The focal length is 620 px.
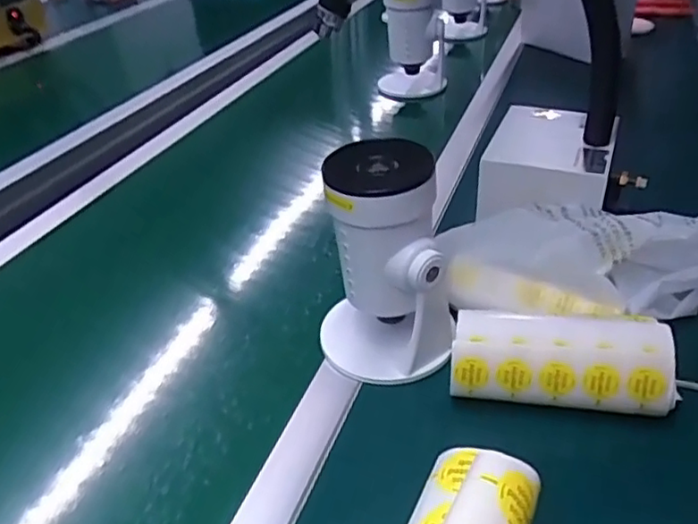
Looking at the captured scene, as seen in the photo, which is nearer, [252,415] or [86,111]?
[252,415]

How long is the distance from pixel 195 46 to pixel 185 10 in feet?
0.468

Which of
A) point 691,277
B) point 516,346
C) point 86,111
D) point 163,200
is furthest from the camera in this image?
point 86,111

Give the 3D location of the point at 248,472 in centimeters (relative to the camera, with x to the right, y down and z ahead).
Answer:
(-7.5, 15.8, 47.5)

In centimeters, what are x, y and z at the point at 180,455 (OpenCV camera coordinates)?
(-12.7, 14.6, 48.1)

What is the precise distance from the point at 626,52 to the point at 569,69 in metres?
0.132

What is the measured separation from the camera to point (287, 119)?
182.5cm

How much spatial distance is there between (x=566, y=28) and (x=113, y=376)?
3.409 ft

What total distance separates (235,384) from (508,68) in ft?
3.016

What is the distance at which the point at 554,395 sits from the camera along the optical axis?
18.43 inches

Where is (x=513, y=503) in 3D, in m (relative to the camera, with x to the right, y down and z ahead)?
(0.065, 0.095, 0.243)

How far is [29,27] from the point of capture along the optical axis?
123.7 cm

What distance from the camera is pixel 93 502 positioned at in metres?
0.460

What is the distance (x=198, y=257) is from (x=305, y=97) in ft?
2.233

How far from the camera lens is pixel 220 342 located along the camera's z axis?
0.584 metres

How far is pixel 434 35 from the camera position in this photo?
1.004m

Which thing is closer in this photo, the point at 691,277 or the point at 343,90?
the point at 691,277

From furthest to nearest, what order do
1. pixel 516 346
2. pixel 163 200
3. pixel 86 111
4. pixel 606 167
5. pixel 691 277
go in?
1. pixel 86 111
2. pixel 163 200
3. pixel 606 167
4. pixel 691 277
5. pixel 516 346

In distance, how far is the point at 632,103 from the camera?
3.962ft

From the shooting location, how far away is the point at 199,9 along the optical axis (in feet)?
8.521

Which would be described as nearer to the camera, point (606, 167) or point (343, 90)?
point (606, 167)

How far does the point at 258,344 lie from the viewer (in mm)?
576

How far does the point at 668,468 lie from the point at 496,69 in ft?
3.006
